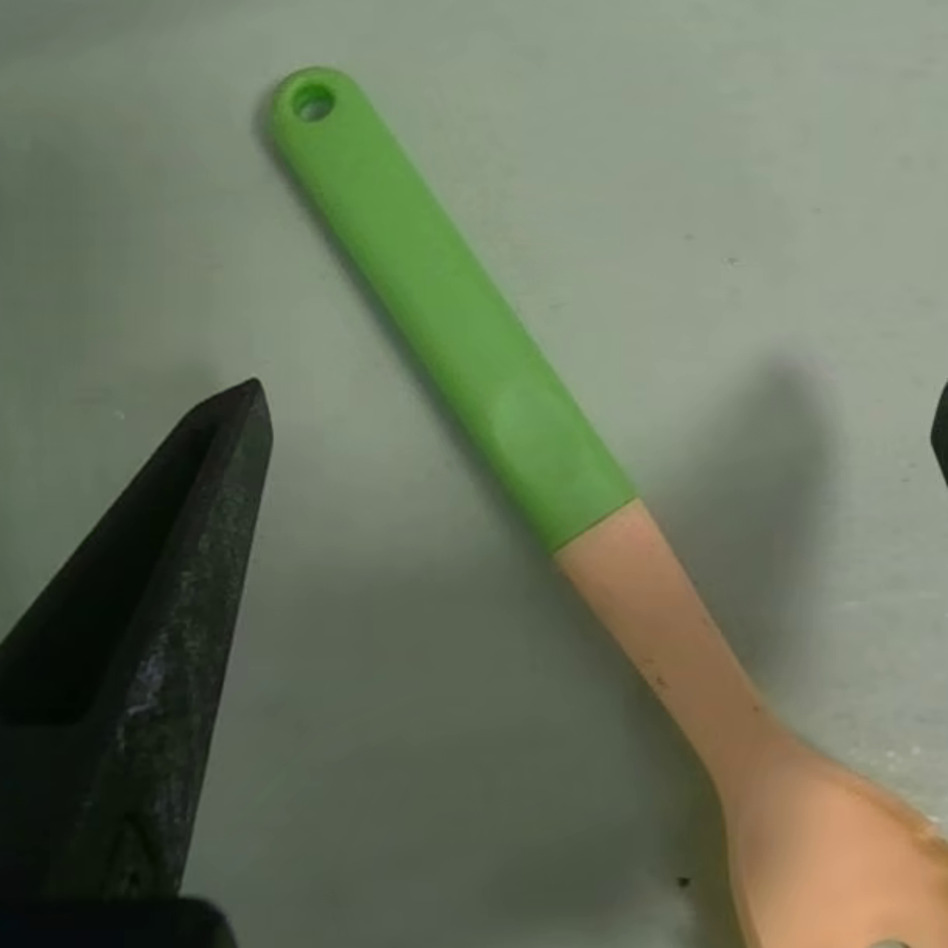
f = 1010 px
The length of the green handle is about 80 millimetres.
The green handle has a width of 15 millimetres.
